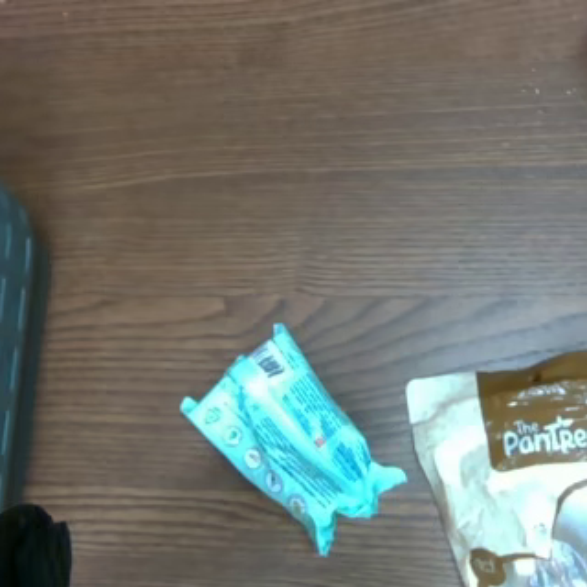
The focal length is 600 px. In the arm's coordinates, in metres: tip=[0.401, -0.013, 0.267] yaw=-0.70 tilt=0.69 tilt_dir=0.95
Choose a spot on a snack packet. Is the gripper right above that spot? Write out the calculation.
Snack packet: pixel (551, 441)
Where the gripper would land: (369, 494)
Error right in the picture ≈ 0.101 m
Error up in the picture ≈ 0.029 m
Picture right, in the arm's axes = (cos(yaw), sin(yaw)) = (cos(-0.70), sin(-0.70)) = (0.765, -0.644)
Picture up, in the arm's axes = (-sin(yaw), cos(yaw)) = (0.644, 0.765)
Move = error right * picture right + error up * picture up = 0.101 * (0.765, -0.644) + 0.029 * (0.644, 0.765) = (0.096, -0.043) m
Target = tip + move = (0.401, -0.013) + (0.096, -0.043) = (0.497, -0.056) m
Distance to move = sqrt(0.096^2 + (-0.043)^2) = 0.105 m
Lined up (within 0.02 m)? 0.105 >= 0.02, so no
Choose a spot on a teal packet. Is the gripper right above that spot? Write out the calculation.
Teal packet: pixel (270, 419)
Where the gripper would land: (369, 494)
Error right in the picture ≈ -0.056 m
Error up in the picture ≈ 0.042 m
Picture right, in the arm's axes = (cos(yaw), sin(yaw)) = (cos(-0.70), sin(-0.70)) = (0.765, -0.644)
Picture up, in the arm's axes = (-sin(yaw), cos(yaw)) = (0.644, 0.765)
Move = error right * picture right + error up * picture up = -0.056 * (0.765, -0.644) + 0.042 * (0.644, 0.765) = (-0.016, 0.068) m
Target = tip + move = (0.401, -0.013) + (-0.016, 0.068) = (0.385, 0.055) m
Distance to move = sqrt((-0.016)^2 + 0.068^2) = 0.070 m
Lined up (within 0.02 m)? 0.070 >= 0.02, so no
